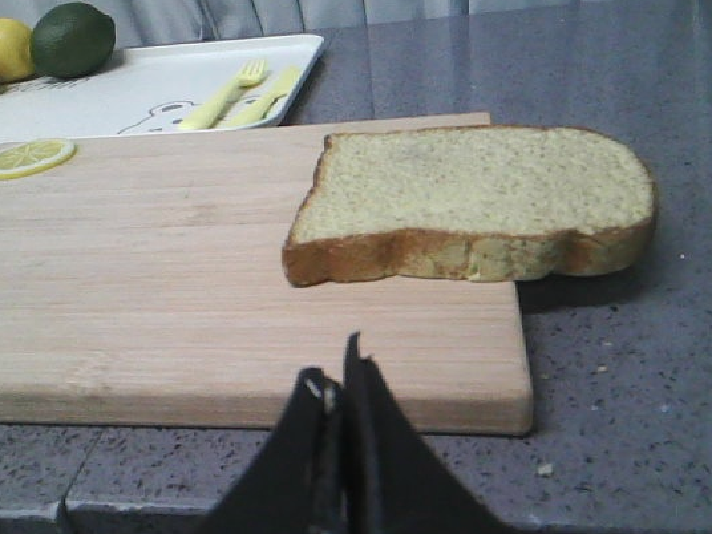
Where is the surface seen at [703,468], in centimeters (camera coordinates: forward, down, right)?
(18.7, 5.5, 9.5)

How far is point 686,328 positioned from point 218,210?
0.674ft

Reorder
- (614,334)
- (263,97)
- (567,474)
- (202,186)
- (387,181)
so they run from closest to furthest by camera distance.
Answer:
(567,474)
(614,334)
(387,181)
(202,186)
(263,97)

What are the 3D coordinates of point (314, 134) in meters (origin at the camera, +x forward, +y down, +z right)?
(0.392, -0.080, -0.025)

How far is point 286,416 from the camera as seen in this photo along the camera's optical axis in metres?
0.094

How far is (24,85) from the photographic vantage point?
2.065ft

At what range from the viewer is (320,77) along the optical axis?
563 mm

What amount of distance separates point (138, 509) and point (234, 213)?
154mm

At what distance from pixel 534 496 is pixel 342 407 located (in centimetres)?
10.9

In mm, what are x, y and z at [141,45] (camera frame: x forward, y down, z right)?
(765, -264, -257)

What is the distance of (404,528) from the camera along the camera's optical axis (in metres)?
0.069

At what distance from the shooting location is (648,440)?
0.197 meters

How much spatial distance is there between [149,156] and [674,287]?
0.290m

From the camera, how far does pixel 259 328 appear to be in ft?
0.766

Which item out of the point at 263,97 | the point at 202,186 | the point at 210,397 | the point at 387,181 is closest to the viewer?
the point at 210,397

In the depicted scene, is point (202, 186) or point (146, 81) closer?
point (202, 186)

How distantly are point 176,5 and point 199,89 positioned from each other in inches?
9.52

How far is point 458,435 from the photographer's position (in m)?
0.205

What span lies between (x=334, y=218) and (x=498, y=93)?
0.858 feet

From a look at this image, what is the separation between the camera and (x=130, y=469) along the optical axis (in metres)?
0.205

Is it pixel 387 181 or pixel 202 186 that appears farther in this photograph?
pixel 202 186

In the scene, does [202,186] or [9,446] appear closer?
[9,446]

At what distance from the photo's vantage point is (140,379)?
0.217 metres
